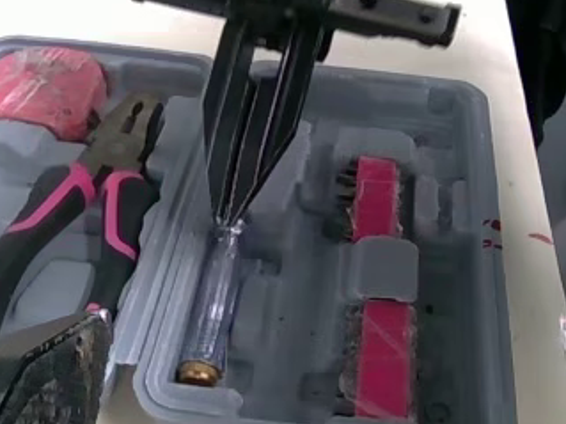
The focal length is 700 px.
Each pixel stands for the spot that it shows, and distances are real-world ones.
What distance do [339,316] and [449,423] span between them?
50mm

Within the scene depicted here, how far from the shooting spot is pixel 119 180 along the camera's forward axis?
270mm

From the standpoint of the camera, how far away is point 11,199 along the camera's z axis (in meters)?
0.27

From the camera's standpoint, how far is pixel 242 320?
0.23 metres

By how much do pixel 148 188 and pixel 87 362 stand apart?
7.11 inches

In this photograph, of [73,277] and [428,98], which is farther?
[428,98]

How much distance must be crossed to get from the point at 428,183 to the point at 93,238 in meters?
0.13

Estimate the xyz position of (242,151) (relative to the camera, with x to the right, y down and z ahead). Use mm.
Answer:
(-14, -20, 236)

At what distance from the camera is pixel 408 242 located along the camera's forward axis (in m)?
0.26

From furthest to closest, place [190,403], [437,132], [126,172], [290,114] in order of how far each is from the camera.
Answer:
[437,132] > [126,172] > [290,114] > [190,403]

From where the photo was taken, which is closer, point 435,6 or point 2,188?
point 435,6

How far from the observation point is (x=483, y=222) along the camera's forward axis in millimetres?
264

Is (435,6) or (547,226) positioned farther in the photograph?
(547,226)

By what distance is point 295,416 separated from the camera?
0.693 feet

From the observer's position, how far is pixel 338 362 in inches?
8.83

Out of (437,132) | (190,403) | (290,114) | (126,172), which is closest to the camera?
(190,403)

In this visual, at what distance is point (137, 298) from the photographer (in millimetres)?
229

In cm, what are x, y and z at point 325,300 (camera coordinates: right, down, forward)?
(1.5, 3.1, 24.3)

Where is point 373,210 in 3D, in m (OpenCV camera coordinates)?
(0.034, 0.000, 0.264)

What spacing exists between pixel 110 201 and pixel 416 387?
130 millimetres

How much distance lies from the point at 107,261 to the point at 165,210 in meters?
0.03

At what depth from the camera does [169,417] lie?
0.20 metres

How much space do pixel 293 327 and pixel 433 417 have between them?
5.4cm
